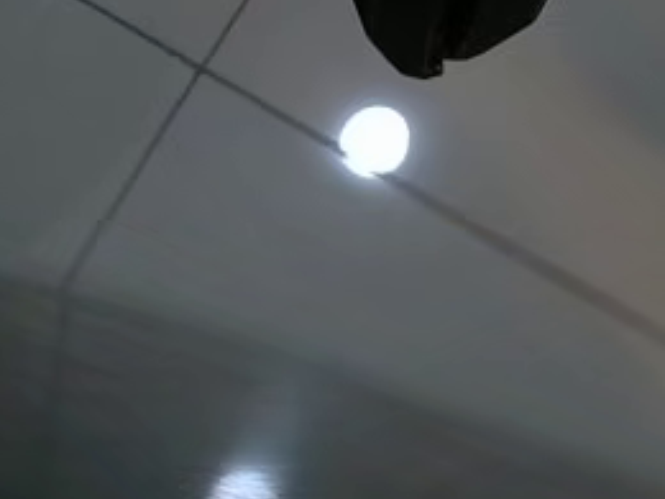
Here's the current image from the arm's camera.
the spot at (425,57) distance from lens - 3.6 inches.
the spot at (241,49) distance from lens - 24.8 inches.
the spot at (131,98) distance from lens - 25.7 inches.
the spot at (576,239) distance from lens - 24.4 inches.
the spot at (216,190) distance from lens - 25.1 inches.
